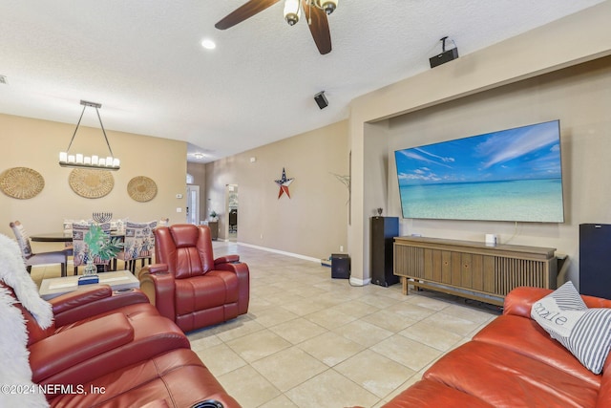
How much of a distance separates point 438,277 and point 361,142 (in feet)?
7.44

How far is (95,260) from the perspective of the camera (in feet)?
12.7

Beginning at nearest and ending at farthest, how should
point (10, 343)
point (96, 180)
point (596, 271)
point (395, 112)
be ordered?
point (10, 343) < point (596, 271) < point (395, 112) < point (96, 180)

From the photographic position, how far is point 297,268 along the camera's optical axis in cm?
553

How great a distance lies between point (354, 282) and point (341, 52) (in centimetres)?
329

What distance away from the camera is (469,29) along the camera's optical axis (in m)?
2.74

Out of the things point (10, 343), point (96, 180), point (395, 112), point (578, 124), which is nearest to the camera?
point (10, 343)

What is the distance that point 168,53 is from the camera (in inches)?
126

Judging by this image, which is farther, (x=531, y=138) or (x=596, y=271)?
(x=531, y=138)

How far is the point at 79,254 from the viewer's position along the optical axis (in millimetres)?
3898

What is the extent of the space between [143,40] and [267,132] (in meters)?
3.64

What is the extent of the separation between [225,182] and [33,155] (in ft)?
15.9

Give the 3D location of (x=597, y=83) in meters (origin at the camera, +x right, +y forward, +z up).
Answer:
(2.98, 2.83, 1.23)

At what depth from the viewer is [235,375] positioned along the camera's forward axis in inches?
80.8

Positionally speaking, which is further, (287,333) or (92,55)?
(92,55)

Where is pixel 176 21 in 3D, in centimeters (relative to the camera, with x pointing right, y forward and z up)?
(-123, 264, 174)

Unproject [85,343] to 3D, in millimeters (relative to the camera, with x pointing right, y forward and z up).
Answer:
(-994, 1251, -630)

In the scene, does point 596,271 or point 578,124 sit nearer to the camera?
point 596,271

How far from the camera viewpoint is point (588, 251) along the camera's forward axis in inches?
98.7

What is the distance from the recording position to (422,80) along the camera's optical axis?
11.9 ft

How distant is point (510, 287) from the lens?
2.97 metres

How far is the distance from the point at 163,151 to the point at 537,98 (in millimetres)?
7373

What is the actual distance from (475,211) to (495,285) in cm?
94
